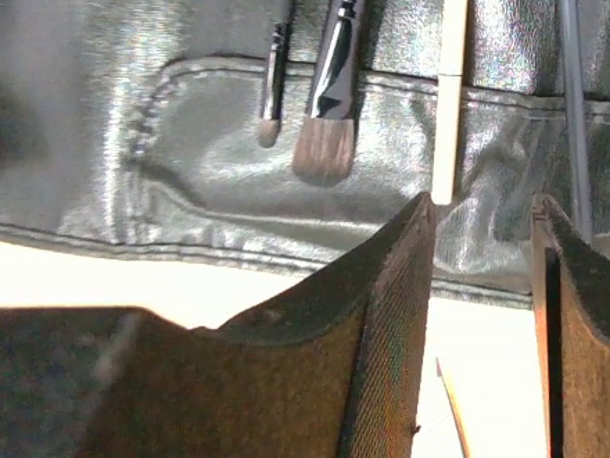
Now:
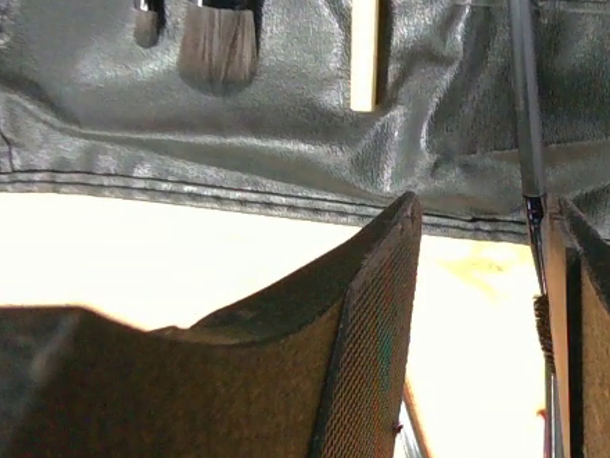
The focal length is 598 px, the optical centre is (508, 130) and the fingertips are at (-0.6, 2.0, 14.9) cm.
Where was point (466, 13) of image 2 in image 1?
[530, 124]
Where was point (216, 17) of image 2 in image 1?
[326, 124]
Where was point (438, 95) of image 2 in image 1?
[504, 190]
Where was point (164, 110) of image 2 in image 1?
[275, 197]
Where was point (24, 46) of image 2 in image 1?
[168, 144]
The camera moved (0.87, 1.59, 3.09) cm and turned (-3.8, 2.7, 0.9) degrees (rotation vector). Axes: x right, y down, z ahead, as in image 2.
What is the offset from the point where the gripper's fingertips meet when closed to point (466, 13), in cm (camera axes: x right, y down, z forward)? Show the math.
Same point in image 1: (530, 124)
Lens distortion: small
With the camera's turn undone = (530, 124) rotated by (3.8, -2.7, -0.9) degrees = (501, 84)
Shift in y = 84 - 13 = 71 px
Pixels from centre = 84 - 130 = -46 px
Depth = (focal length · move down - pixels from centre · move ahead) / shift = (598 · 1.59 - (-46) · 3.09) / 71 = (950.82 - (-142.14)) / 71 = 1092.96 / 71 = 15.4 cm
Right of the camera = (x - centre x) · depth / focal length = (466 - 508) · 15.4 / 598 = -1.1 cm
Down from the camera = (y - centre y) · depth / focal length = (13 - 130) · 15.4 / 598 = -3.0 cm
From the fingertips = (right, down, depth) - fingertips = (-1.1, -3.0, 15.4) - (-0.6, 2.0, 14.9) = (-0.5, -5.0, 0.5) cm
Would closing now pinch that exact spot? no
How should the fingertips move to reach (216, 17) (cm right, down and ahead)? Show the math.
Same point in image 1: (326, 124)
Lens distortion: small
With the camera's turn undone = (326, 124) rotated by (3.8, -2.7, -0.9) degrees = (294, 87)
Shift in x = 294 - 216 = 78 px
Pixels from centre = 294 - 508 = -214 px
Depth = (focal length · move right - pixels from centre · move ahead) / shift = (598 · 0.87 - (-214) · 3.09) / 78 = (520.26 - (-661.26)) / 78 = 1181.52 / 78 = 15.1 cm
Right of the camera = (x - centre x) · depth / focal length = (216 - 508) · 15.1 / 598 = -7.4 cm
Down from the camera = (y - centre y) · depth / focal length = (17 - 130) · 15.1 / 598 = -2.9 cm
From the fingertips = (right, down, depth) - fingertips = (-7.4, -2.9, 15.1) - (-0.6, 2.0, 14.9) = (-6.8, -4.9, 0.2) cm
Would closing now pinch that exact spot? no
